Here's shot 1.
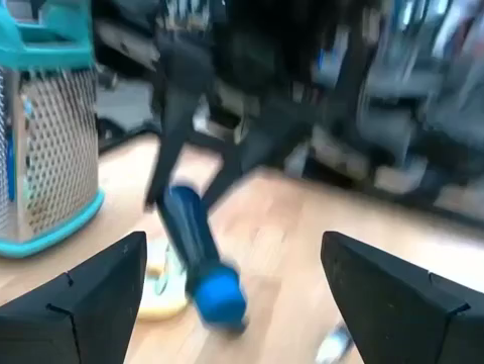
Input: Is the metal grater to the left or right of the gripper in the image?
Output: Left
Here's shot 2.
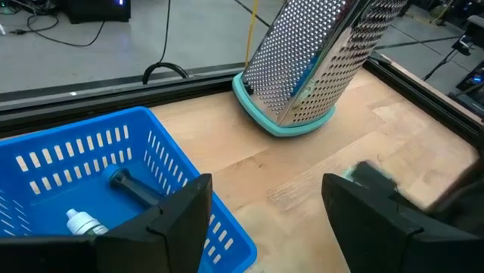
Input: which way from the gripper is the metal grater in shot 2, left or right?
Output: Right
